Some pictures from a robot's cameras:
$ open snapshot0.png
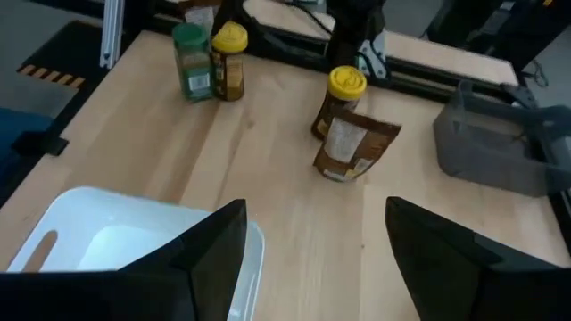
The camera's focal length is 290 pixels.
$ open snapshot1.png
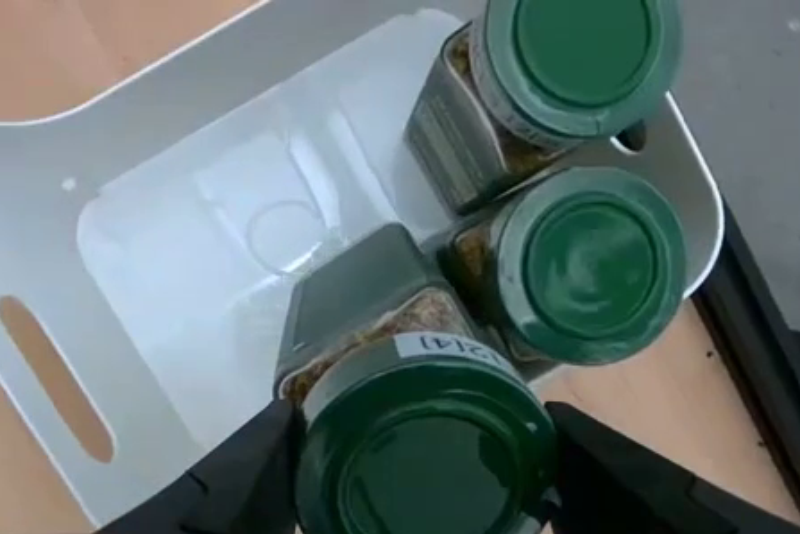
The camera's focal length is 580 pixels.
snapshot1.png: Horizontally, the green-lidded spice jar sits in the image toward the right.
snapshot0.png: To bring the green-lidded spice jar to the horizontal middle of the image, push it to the right.
